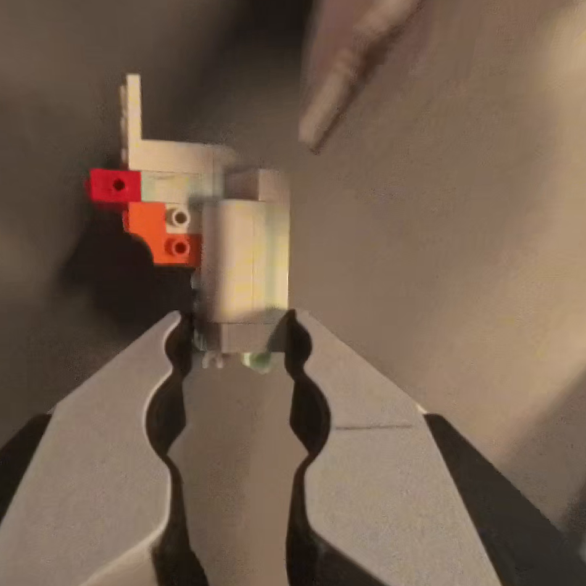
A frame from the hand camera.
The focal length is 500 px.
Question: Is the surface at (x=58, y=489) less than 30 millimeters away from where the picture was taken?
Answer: No.

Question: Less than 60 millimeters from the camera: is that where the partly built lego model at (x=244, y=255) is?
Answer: No.

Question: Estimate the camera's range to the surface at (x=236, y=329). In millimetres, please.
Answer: The scene depth at the surface at (x=236, y=329) is 132 millimeters.

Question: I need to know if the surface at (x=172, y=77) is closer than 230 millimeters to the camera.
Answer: Yes.

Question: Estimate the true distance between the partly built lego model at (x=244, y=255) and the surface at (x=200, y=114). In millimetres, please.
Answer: The partly built lego model at (x=244, y=255) and the surface at (x=200, y=114) sit about 60 millimeters from each other.

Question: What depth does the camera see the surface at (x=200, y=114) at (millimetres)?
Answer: Looking through the camera, the surface at (x=200, y=114) is about 168 millimeters away.

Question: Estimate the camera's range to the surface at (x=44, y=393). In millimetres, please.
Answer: From the viewpoint of this photo, the surface at (x=44, y=393) is 158 millimeters away.

